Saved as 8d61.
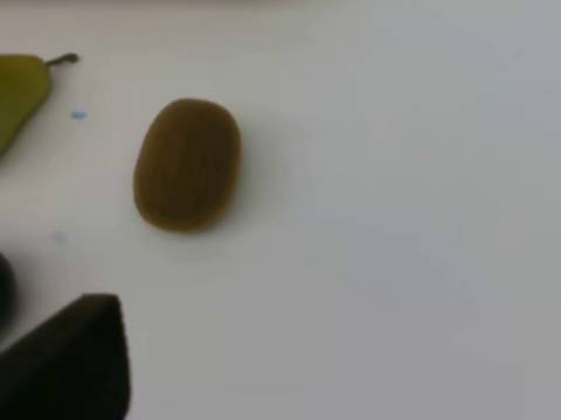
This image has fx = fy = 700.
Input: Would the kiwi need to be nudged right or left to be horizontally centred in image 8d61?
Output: Right.
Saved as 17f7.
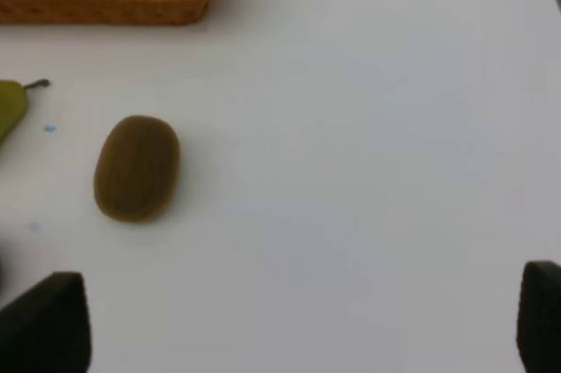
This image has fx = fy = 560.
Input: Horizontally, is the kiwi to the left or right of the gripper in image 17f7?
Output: Left.
